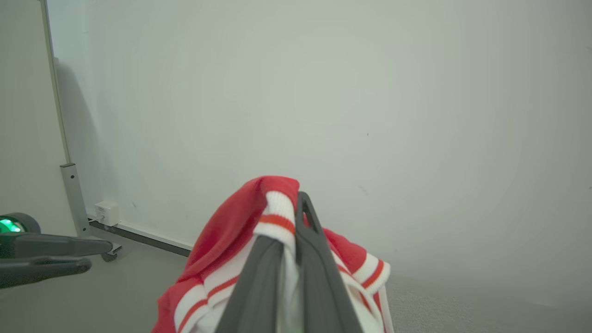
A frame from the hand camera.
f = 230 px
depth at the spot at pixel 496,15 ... 44.4 cm
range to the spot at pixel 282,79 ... 62.1 cm
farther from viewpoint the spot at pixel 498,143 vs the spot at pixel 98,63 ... the spot at pixel 98,63
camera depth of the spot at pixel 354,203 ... 66.3 cm
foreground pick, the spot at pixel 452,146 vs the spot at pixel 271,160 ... the spot at pixel 452,146
